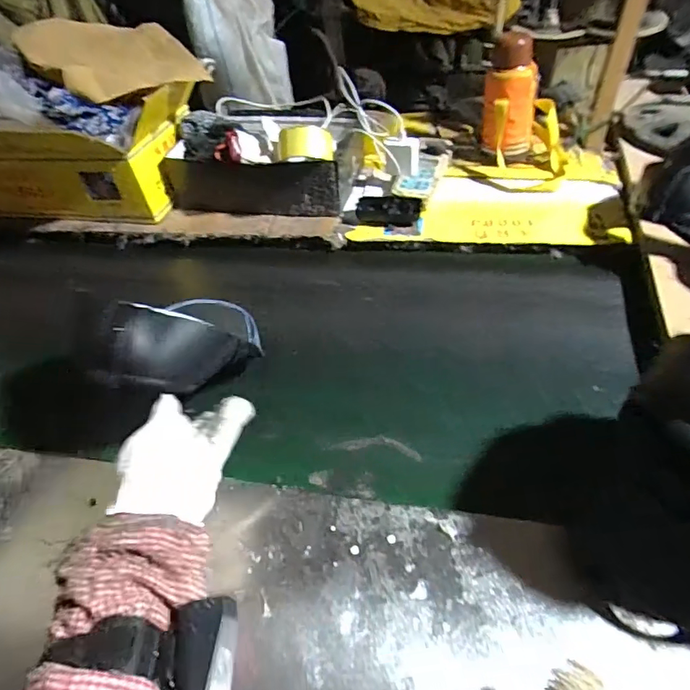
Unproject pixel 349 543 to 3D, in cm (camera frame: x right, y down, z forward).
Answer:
(0.4, 18.5, 45.3)

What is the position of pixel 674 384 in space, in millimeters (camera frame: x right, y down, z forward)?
(245, 29, 360)

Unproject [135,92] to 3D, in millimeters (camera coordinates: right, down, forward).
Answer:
(-326, -392, 751)

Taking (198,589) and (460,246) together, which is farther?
(460,246)

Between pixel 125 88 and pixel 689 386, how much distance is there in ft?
2.724

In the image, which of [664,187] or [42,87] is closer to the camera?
[664,187]

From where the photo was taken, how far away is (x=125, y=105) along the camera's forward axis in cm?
76.3

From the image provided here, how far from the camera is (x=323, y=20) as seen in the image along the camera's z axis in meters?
2.040

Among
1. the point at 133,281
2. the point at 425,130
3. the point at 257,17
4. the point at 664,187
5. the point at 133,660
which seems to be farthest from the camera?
the point at 257,17

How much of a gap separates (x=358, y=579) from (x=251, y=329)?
34.7 cm

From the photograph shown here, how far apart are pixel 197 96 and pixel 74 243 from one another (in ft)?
2.774

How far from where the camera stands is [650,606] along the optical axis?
1.309ft

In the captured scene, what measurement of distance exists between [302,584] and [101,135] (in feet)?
2.353

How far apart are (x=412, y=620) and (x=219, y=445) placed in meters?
0.227

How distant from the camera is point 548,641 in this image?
15.23 inches

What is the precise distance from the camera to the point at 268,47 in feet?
5.159

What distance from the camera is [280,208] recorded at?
2.791ft

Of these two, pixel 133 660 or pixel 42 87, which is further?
pixel 42 87

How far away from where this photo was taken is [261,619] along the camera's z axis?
41.0 centimetres

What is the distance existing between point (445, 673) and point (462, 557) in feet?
0.306

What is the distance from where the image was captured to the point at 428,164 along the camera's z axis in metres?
0.886

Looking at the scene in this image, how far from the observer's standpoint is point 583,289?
0.703 metres

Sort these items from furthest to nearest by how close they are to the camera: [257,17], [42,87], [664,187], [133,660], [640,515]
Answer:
[257,17] → [42,87] → [664,187] → [640,515] → [133,660]
